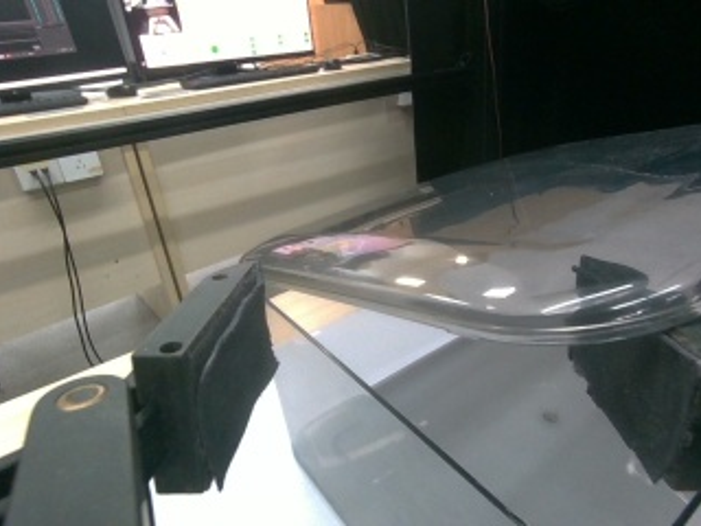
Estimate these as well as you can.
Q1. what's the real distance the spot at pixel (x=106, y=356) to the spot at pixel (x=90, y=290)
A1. 1 foot

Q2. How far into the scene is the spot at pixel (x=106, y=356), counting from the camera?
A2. 5 feet

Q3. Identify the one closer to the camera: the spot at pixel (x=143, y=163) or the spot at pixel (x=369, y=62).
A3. the spot at pixel (x=143, y=163)

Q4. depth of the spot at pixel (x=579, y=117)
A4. 4 feet

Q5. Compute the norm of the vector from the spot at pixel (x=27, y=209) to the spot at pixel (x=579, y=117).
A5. 5 feet

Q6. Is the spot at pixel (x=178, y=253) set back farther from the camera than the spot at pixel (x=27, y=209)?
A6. yes

